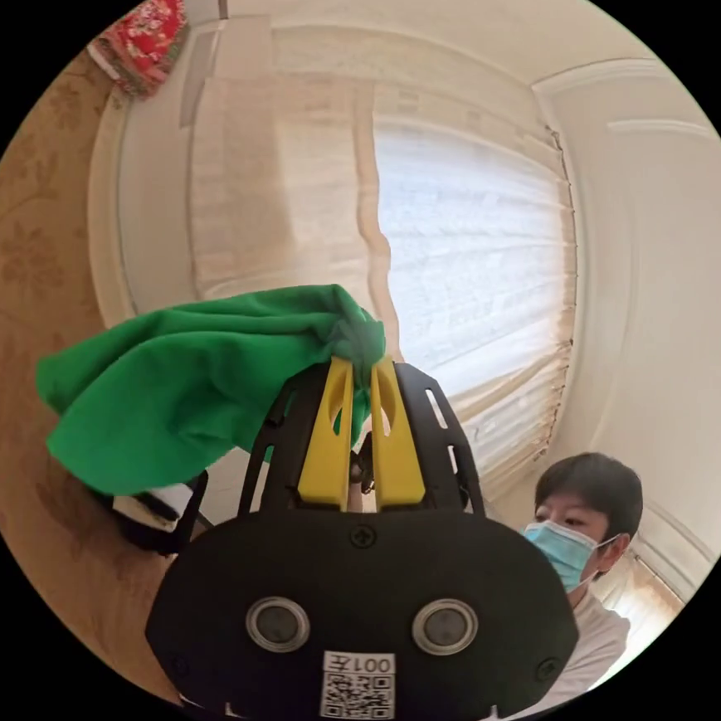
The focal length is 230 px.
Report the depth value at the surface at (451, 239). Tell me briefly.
Roughly 89 cm from the viewpoint.

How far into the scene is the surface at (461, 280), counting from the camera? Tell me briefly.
Estimated at 98 cm.

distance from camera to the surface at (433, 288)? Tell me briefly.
About 94 cm.

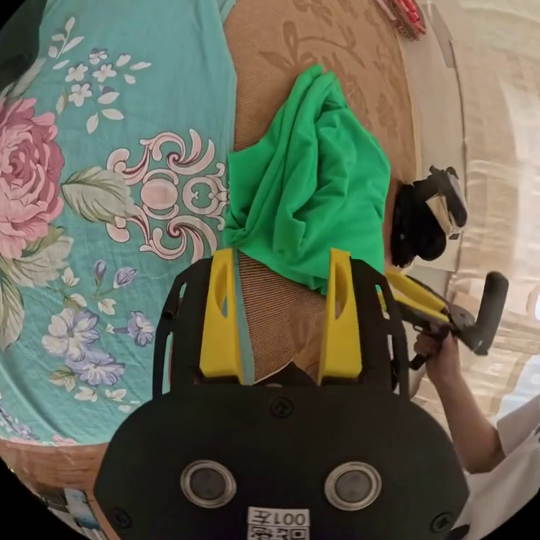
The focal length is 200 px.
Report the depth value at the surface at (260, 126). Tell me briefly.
Roughly 20 cm from the viewpoint.

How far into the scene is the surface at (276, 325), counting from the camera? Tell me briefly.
Estimated at 27 cm.

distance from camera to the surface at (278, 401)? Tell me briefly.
About 5 cm.

